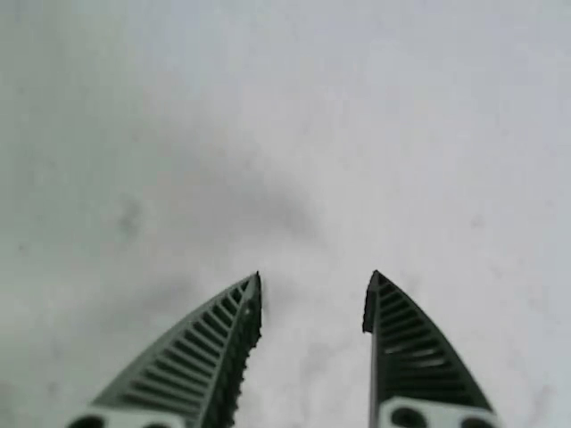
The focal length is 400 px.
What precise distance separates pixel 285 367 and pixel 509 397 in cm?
9.6

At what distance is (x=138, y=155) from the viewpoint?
0.505 feet

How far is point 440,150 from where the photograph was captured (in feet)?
0.57

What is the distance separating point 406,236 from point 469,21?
0.330 feet

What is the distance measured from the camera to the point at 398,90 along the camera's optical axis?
0.17 metres

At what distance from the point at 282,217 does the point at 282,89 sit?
0.05 metres

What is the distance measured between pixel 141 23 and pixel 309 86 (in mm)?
70

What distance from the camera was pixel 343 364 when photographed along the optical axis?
0.524 feet

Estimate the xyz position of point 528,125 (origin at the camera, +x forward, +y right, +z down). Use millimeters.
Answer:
(180, 108, -40)

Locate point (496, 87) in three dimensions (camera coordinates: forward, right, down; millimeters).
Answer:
(179, 93, -56)

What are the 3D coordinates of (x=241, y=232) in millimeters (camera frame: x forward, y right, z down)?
(157, -18, 7)

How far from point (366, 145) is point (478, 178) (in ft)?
0.17

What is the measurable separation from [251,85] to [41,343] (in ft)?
0.41

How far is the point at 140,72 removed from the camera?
0.16 meters

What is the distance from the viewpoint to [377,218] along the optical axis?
166 mm

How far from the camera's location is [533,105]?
0.593ft

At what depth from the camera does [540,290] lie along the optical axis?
6.87 inches

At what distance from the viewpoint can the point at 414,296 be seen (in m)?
0.17
